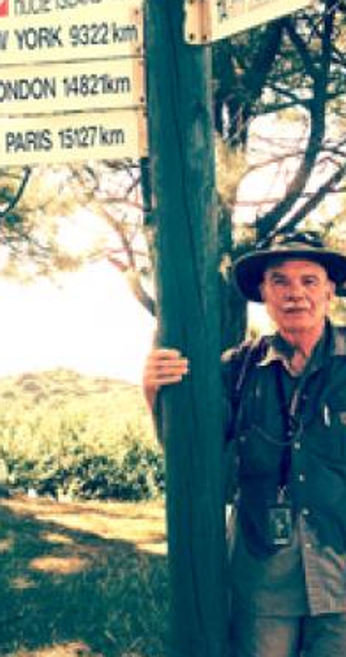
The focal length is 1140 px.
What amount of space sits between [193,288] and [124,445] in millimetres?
10569

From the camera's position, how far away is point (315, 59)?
13249mm

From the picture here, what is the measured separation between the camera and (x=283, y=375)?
355cm

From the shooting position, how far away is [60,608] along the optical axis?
6.66 meters

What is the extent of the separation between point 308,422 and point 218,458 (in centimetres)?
30

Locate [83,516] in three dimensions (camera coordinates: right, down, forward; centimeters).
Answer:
(-80, 168, 1011)

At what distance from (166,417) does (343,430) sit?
0.54 metres

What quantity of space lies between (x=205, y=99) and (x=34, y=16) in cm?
62

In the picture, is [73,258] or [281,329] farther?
[73,258]

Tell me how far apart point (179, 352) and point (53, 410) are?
14.5 m

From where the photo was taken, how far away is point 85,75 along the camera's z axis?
360cm

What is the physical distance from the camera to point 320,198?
13066mm

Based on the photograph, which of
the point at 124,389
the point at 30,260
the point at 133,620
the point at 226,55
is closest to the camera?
the point at 133,620

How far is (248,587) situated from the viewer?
3.47m

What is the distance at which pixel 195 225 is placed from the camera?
11.4 ft

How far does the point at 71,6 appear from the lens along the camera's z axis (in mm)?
3658

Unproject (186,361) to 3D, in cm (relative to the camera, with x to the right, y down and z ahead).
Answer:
(4, 10, 345)

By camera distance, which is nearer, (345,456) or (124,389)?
(345,456)

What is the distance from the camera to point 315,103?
489 inches

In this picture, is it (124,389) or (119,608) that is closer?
(119,608)

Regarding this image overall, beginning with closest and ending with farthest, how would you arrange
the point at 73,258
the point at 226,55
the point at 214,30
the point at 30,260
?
the point at 214,30
the point at 226,55
the point at 73,258
the point at 30,260

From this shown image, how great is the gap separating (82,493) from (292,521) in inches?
376

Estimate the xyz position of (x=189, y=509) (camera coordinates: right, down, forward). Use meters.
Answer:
(0.05, 0.56, 3.47)
